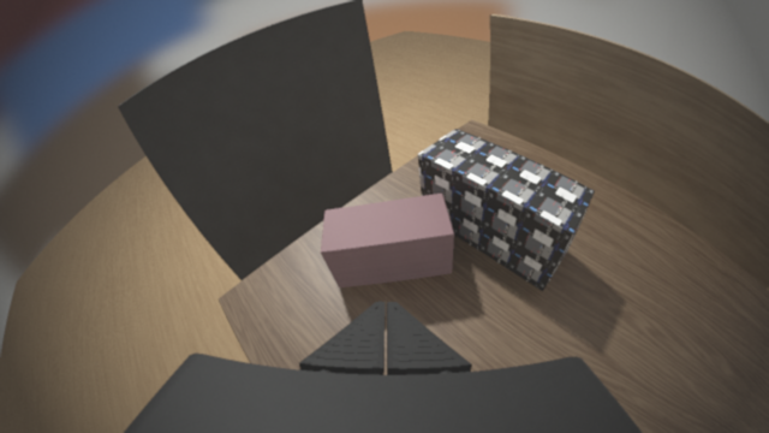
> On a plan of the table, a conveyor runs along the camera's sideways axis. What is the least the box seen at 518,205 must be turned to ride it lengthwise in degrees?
47
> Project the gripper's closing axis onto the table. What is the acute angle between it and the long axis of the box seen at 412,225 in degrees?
4
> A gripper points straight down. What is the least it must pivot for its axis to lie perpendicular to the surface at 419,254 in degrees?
90
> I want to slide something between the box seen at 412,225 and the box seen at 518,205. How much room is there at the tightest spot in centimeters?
0.9
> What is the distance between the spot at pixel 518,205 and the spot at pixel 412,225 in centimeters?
12.6
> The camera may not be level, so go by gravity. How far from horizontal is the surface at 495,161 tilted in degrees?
0
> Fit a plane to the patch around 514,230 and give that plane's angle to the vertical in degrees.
0
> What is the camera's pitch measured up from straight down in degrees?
44
